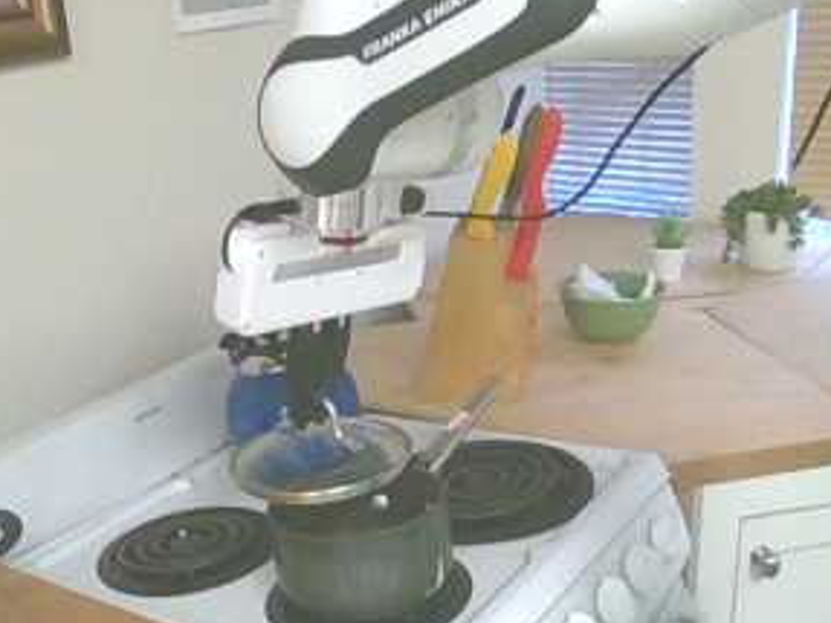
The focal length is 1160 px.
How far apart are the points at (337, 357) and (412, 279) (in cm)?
9.4
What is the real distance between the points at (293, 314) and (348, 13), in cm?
22.3
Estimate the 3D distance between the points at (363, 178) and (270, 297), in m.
0.157
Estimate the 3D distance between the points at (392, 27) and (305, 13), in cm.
17.0
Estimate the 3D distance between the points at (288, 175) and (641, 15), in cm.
24.3
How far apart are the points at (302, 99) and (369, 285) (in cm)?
24.5
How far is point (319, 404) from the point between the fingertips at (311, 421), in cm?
2.4
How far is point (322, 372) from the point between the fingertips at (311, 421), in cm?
5.1
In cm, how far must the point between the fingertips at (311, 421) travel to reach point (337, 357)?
6.2
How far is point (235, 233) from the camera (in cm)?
85.1
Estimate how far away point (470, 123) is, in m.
0.786
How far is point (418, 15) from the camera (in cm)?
66.6
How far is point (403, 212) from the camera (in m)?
0.922
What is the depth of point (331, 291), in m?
0.920
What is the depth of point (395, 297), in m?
0.975
